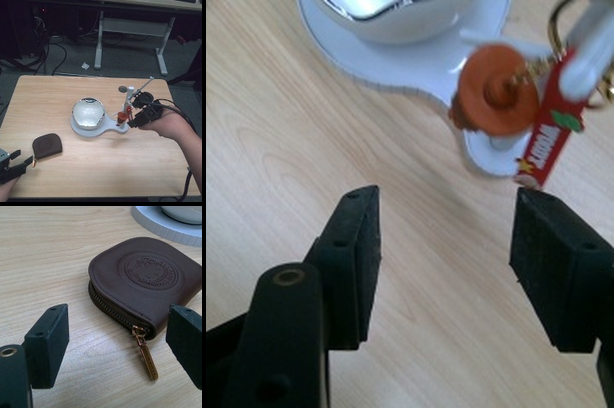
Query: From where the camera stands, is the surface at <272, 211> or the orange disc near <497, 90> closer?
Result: orange disc near <497, 90>
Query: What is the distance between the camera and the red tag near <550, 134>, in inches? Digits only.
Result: 6.2
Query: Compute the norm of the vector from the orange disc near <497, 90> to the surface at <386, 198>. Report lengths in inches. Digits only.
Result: 6.0
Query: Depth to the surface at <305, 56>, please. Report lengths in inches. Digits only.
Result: 11.7
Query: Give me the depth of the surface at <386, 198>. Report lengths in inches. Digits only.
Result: 11.5
